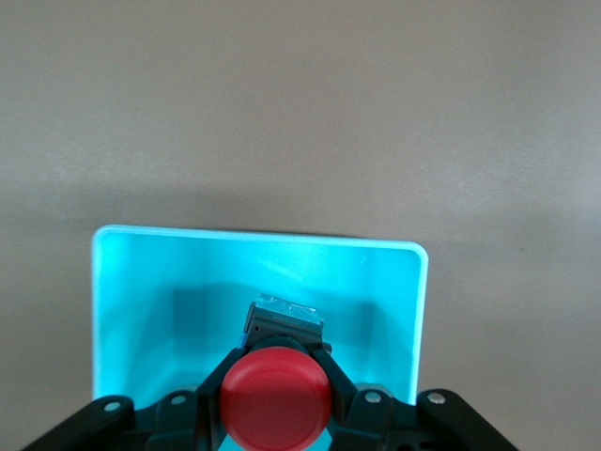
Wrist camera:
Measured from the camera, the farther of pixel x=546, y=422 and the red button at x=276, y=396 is pixel x=546, y=422.
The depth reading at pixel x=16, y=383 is 10 inches.
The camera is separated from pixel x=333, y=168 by 9 inches.
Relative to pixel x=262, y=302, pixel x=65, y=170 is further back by 2 inches.
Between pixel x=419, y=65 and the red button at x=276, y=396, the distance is 8 inches.
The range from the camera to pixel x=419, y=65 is 8 inches.
